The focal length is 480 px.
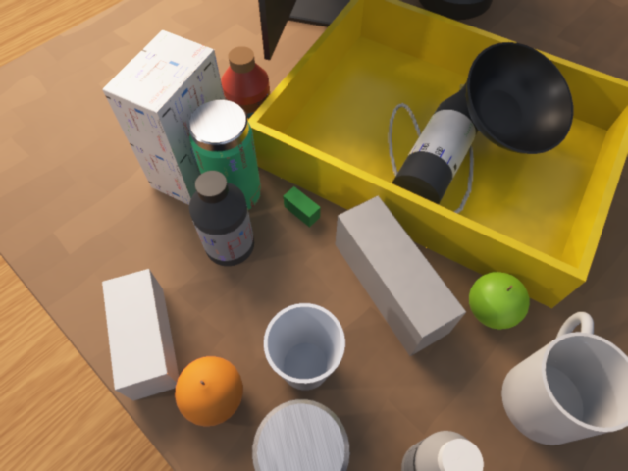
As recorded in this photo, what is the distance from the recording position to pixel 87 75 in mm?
710

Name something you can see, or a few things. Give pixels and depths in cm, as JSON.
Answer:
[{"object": "block", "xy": [396, 276], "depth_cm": 48.2}, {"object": "mug", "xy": [574, 383], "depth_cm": 49.1}, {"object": "bottle", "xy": [222, 220], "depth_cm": 48.1}]

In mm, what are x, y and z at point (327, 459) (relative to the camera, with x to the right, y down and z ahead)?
(10, 168, 361)

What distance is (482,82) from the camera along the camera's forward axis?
59.7 cm

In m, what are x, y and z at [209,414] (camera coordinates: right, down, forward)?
(-0.094, 0.161, 0.434)

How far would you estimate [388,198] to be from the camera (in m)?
0.535

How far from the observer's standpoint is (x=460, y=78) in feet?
2.318

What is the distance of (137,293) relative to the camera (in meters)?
0.485

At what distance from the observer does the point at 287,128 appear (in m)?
0.659

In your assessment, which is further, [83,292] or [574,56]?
[574,56]

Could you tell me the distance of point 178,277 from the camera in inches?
21.75

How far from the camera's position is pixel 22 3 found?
6.296 ft

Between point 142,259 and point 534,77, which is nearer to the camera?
point 142,259

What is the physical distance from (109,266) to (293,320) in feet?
0.791

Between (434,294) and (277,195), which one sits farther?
(277,195)

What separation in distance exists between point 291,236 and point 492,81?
1.041 ft

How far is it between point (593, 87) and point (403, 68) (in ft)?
0.829

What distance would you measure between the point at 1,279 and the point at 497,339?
1342 millimetres
